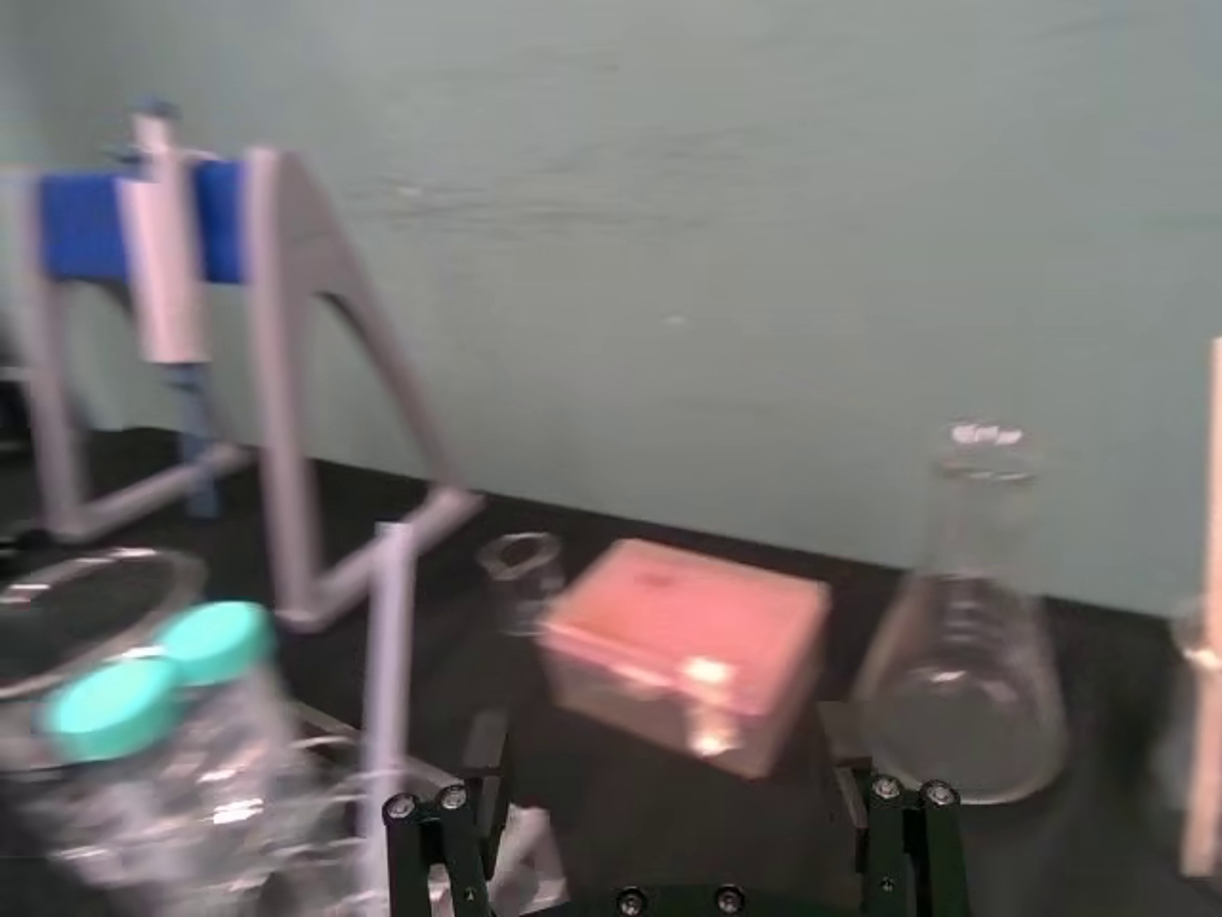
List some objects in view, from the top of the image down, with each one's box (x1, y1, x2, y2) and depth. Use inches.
- pipette stand: [13, 147, 483, 632], 15.7 in
- glass erlenmeyer flask: [855, 424, 1065, 804], 13.0 in
- white plastic stick: [359, 523, 416, 917], 9.5 in
- small glass beaker: [477, 533, 563, 636], 16.7 in
- pink pipette tip box: [538, 541, 829, 778], 13.1 in
- clear tube with teal cap: [158, 602, 315, 852], 11.0 in
- clear tube with teal cap: [40, 657, 216, 913], 9.3 in

